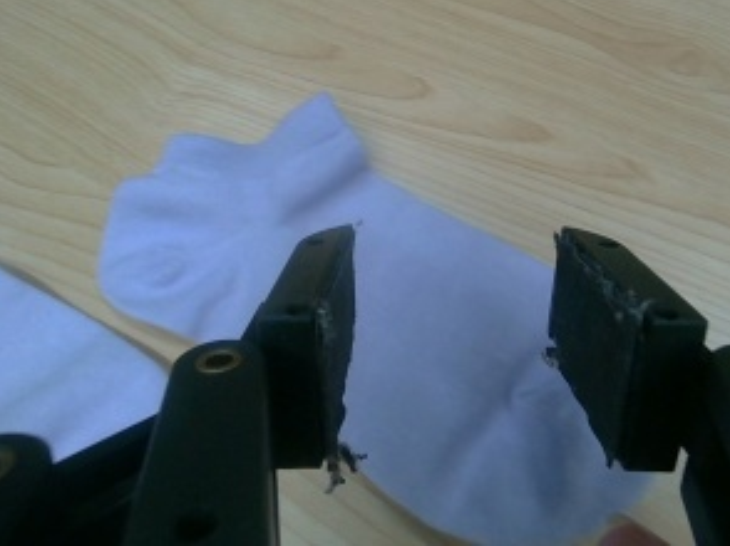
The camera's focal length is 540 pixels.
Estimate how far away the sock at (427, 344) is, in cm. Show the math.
True span ≈ 19.0 cm
Opposite edges: (163, 160), (640, 492)
Apparent span = √((640 - 163)² + (492 - 160)²) = 581 px
Distance = focal length × true span / apparent span = 540 × 19.0 / 581 = 17.7 cm
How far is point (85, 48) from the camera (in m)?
0.23
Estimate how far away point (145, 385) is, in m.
0.16
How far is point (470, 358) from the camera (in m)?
0.17
